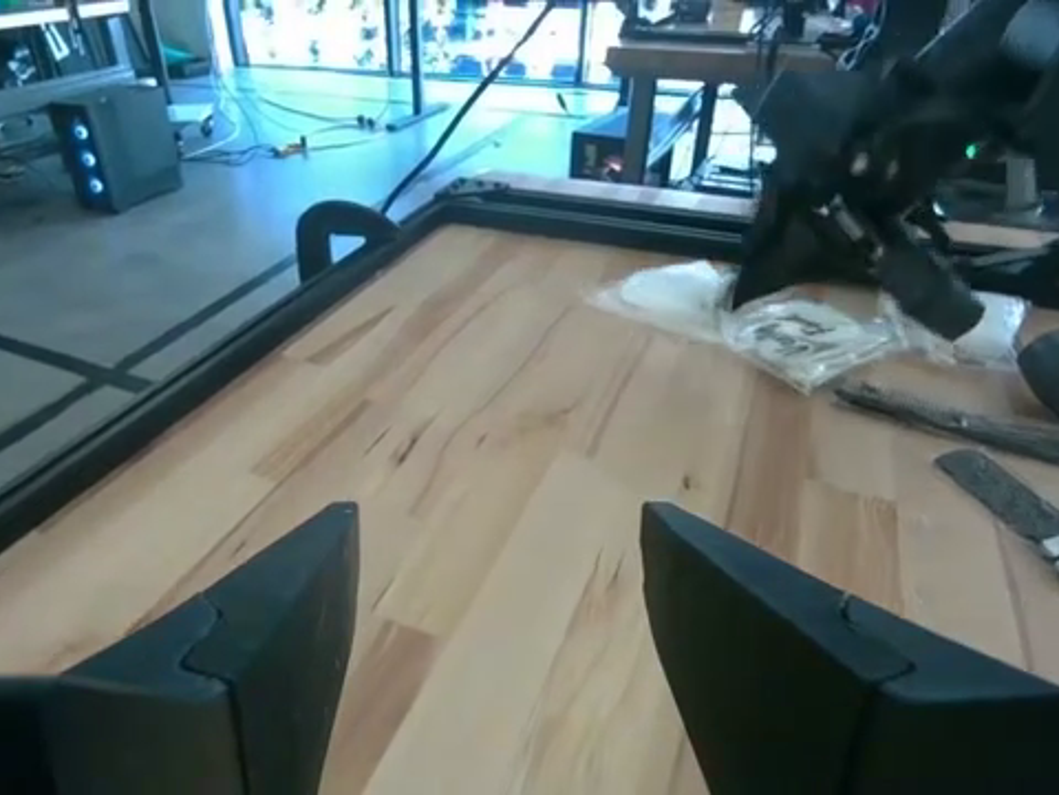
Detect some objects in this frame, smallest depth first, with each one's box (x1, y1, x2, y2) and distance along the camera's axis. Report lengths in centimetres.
1. black computer tower: [569, 108, 691, 186], 230.8 cm
2. black computer tower: [49, 84, 183, 214], 338.7 cm

